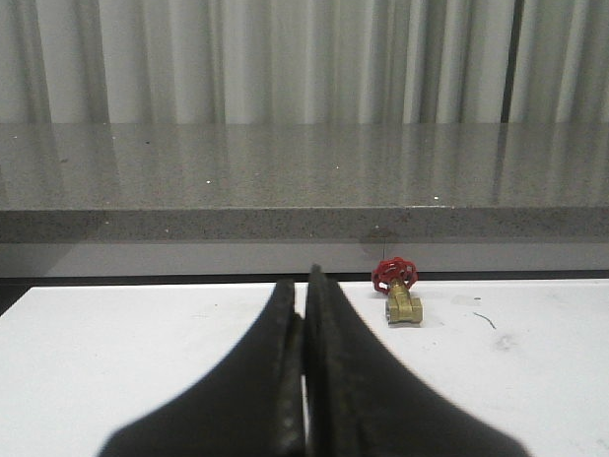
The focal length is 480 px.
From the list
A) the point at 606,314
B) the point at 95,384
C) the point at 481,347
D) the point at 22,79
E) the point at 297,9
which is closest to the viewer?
the point at 95,384

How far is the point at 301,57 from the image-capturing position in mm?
1109

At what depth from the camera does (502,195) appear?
0.599 m

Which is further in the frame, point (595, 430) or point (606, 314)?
point (606, 314)

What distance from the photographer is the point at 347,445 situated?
0.066 meters

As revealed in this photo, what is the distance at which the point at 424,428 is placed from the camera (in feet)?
0.207

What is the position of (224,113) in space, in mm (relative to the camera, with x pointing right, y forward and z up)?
(-201, 1197, 287)

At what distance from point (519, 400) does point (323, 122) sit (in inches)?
34.74

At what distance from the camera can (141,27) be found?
1097 mm

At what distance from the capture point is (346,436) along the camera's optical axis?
67 mm

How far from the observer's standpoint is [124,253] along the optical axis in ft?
1.908

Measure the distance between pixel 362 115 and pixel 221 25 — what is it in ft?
1.278

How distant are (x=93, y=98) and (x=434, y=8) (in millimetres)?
836

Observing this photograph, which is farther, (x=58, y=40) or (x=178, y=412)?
(x=58, y=40)

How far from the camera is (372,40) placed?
1.080 meters

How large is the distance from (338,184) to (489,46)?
0.694m

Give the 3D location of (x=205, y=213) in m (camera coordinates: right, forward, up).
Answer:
(-0.115, 0.561, 0.018)

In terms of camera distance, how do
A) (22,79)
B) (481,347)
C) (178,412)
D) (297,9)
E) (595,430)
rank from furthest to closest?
(22,79), (297,9), (481,347), (595,430), (178,412)

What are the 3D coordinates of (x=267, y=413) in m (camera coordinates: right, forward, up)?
(-0.005, 0.067, -0.025)

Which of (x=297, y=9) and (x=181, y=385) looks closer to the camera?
(x=181, y=385)

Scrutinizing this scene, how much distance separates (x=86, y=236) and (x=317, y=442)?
54.9cm

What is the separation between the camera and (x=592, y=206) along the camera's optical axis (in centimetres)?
55.8

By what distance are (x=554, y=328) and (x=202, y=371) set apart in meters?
0.347
